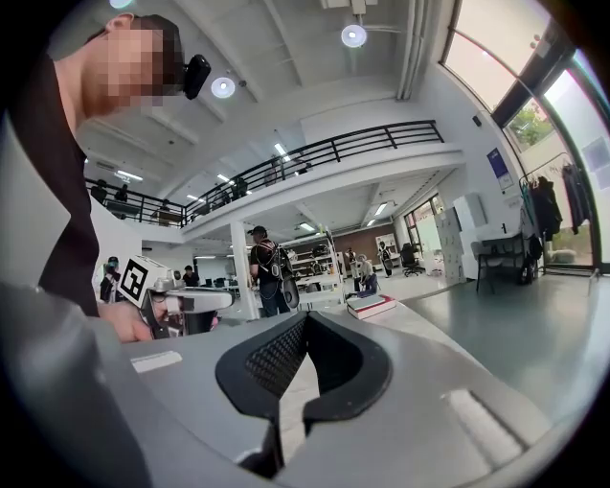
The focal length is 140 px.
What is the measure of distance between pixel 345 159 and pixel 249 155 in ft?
14.92

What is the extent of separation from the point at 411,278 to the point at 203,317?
5.58 meters

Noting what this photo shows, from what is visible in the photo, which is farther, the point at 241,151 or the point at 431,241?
the point at 241,151

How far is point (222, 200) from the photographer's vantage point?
3771 mm

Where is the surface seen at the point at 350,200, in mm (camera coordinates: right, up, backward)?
(1269, 1216, -3872)

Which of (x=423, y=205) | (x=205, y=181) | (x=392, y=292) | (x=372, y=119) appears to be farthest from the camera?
(x=205, y=181)

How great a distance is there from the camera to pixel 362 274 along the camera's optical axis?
4.25 m

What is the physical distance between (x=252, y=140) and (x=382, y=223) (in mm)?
6221

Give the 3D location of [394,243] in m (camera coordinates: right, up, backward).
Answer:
(4.160, 0.032, -6.112)

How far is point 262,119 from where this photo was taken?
335.6cm

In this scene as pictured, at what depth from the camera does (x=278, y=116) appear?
3.24m

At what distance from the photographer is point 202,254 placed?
19.073ft

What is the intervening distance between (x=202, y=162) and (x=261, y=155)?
2.42 meters

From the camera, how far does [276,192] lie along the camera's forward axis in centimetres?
276.5

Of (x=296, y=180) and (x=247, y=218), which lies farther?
(x=247, y=218)

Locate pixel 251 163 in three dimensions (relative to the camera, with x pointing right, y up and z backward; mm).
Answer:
(-2383, 3549, -5684)

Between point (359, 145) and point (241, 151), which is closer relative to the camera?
point (359, 145)

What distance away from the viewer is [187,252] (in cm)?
509.7

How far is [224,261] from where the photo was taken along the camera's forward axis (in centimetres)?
694.6

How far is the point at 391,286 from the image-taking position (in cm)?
405.7

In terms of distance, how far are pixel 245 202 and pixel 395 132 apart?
3.69 m

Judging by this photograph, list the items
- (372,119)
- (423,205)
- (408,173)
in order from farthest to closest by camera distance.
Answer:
(423,205) > (372,119) > (408,173)

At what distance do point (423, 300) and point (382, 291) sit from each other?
1624mm
